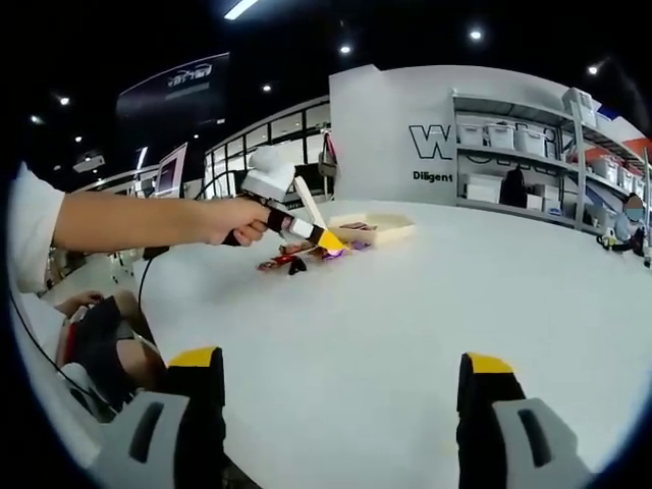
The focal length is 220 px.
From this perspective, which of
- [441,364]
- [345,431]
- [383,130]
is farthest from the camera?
[383,130]

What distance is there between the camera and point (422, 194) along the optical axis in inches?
99.45

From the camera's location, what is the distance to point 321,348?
0.175 metres

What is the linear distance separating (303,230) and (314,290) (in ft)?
0.284

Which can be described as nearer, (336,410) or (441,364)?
(336,410)

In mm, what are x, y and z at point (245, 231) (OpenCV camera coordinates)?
(-133, -36, 285)

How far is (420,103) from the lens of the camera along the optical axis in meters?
2.058

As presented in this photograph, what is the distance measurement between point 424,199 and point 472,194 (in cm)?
81.7

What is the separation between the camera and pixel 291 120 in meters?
3.436

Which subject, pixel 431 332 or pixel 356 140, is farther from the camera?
pixel 356 140

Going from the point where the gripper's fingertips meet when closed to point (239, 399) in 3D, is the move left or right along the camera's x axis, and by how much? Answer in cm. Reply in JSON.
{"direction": "left", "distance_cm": 8.3}

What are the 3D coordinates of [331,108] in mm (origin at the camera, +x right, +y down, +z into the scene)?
(-91, -2126, 2541)

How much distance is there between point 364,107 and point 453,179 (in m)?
1.517

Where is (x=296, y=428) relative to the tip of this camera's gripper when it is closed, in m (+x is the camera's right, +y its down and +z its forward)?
(-0.037, 0.053, -0.026)

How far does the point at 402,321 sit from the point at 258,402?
0.502 feet

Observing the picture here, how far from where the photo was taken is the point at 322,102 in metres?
3.065

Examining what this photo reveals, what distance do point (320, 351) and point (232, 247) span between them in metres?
0.405

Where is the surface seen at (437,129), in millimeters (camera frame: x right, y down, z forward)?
(1232, -1575, 2113)

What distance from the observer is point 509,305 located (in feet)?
0.649

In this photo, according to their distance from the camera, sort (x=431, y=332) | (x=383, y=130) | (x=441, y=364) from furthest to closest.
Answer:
1. (x=383, y=130)
2. (x=431, y=332)
3. (x=441, y=364)

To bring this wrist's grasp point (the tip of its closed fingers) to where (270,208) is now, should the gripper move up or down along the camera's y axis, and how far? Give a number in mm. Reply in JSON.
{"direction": "up", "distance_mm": 123}

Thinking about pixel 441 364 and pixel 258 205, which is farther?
pixel 258 205

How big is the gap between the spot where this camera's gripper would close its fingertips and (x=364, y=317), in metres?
0.089

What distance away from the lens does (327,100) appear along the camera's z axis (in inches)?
118.80

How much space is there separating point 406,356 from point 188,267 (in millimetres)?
429

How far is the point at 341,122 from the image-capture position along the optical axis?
8.460 ft

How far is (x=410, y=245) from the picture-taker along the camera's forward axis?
0.425m
